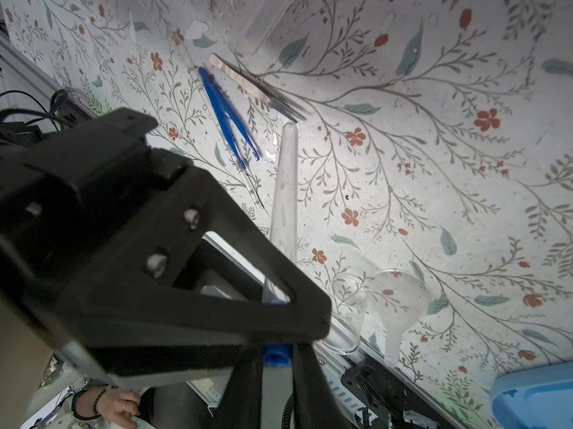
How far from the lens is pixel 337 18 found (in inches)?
7.15

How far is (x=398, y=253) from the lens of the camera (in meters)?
0.237

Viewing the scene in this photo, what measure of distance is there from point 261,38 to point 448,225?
22.3 centimetres

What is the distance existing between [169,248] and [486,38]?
21.4cm

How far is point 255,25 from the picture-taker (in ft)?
0.687

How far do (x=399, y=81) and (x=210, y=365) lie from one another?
0.206m

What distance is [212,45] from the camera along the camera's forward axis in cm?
23.5

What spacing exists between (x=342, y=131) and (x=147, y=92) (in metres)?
0.257

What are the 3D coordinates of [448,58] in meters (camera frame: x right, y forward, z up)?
(0.109, 0.164, 0.099)

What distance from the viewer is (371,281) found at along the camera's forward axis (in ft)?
0.864

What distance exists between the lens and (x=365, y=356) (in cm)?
31.5

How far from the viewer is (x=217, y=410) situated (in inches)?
2.36

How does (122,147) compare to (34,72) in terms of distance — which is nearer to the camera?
(122,147)

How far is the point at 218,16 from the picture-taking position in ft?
0.724

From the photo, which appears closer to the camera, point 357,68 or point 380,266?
point 357,68

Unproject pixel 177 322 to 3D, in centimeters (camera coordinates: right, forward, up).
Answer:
(-3.1, 6.9, -2.9)

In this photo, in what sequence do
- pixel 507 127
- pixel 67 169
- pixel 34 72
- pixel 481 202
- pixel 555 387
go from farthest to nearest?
pixel 34 72
pixel 555 387
pixel 481 202
pixel 507 127
pixel 67 169

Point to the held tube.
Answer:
(284,193)
